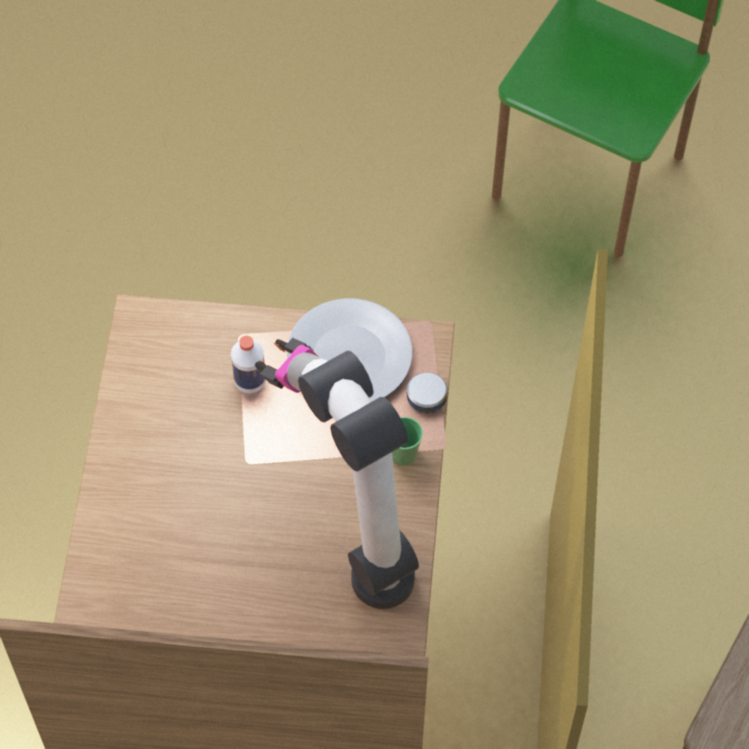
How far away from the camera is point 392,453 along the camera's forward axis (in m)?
4.089

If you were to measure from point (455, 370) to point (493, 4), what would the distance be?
4.161 ft

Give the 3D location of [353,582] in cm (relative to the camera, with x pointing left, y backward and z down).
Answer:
(4.1, -395.5, 41.2)

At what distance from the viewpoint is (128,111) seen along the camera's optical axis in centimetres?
571.5

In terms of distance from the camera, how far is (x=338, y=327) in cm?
429.0

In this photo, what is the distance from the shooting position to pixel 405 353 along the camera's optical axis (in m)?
4.240

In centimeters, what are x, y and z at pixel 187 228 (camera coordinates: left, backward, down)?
(51.6, -551.0, -40.2)

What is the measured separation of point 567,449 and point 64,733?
1.327 meters

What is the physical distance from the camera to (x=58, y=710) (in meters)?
3.816

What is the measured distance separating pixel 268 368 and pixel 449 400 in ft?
4.752

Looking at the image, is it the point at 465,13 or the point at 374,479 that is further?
the point at 465,13

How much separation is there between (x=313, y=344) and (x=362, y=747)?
90.0cm

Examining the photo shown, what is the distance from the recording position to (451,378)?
5.270 m

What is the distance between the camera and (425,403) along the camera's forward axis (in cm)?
416.0

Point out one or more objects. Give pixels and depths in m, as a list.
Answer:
- can [427,392]: 4.173 m

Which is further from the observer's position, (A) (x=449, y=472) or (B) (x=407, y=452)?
(A) (x=449, y=472)

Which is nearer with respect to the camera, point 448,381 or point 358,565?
point 358,565

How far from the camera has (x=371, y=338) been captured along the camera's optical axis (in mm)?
4277
